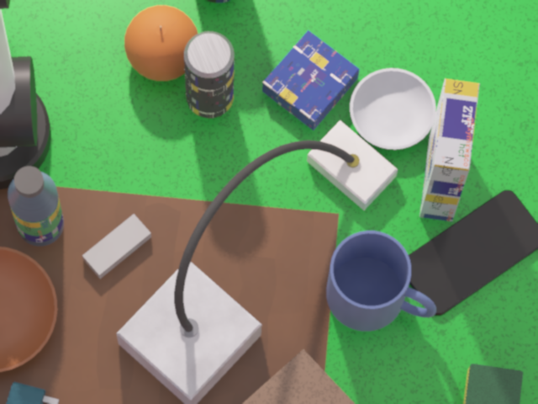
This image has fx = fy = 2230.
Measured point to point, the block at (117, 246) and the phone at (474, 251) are 0.39 metres apart.
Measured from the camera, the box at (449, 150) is 2.28 metres away.
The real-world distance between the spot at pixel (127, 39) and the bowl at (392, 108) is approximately 0.30 metres.
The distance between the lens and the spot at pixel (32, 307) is 2.40 metres.
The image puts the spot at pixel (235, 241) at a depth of 2.44 metres.
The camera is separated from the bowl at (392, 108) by 2.48 metres.
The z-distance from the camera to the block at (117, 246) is 2.42 metres.
